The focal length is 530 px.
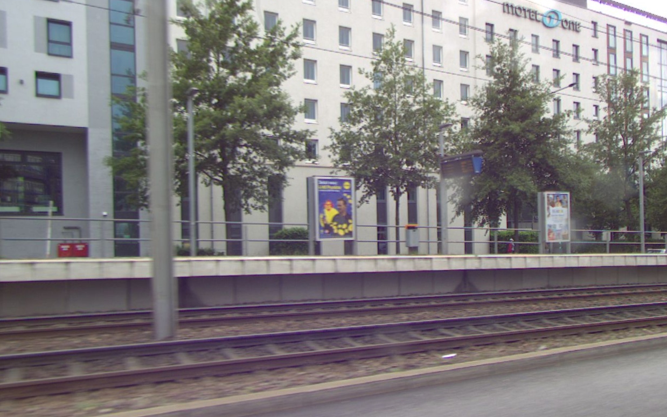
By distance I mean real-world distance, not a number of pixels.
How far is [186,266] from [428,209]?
104ft

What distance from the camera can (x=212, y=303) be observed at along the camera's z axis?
12504 millimetres

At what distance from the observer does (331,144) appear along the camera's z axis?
30919 mm

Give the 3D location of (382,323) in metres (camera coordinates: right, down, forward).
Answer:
(0.86, 1.93, 9.13)

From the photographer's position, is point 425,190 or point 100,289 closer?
point 100,289

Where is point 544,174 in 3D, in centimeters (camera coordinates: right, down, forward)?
(1318, -205, 3272)

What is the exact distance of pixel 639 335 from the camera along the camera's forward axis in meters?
6.74

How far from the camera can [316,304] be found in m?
12.3

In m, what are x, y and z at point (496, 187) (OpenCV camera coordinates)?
(9.97, -1.20, 32.09)

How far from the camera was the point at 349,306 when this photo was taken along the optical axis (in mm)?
11097

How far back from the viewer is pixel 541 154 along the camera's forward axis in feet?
106

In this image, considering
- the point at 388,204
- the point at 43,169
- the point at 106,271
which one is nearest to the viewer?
the point at 106,271

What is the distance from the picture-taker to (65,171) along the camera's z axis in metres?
31.6

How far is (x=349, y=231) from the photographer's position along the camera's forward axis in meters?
16.3

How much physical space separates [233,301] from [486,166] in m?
24.7

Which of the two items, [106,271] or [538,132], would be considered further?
[538,132]

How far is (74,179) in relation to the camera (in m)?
31.7

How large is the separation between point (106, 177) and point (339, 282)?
21.3m

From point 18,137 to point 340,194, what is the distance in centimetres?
2306

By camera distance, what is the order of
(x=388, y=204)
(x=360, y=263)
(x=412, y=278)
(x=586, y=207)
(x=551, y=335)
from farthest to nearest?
(x=586, y=207)
(x=388, y=204)
(x=412, y=278)
(x=360, y=263)
(x=551, y=335)

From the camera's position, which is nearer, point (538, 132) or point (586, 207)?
point (538, 132)

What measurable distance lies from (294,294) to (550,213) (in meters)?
11.6

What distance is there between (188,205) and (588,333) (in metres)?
10.3
